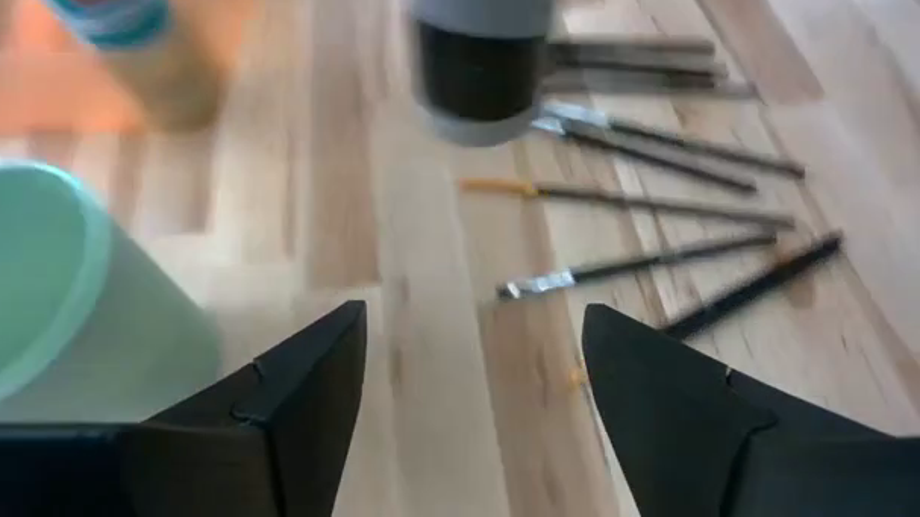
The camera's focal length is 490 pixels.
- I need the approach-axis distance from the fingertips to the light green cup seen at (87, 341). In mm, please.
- 25 mm
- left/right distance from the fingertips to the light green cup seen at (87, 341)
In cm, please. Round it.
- left 11 cm
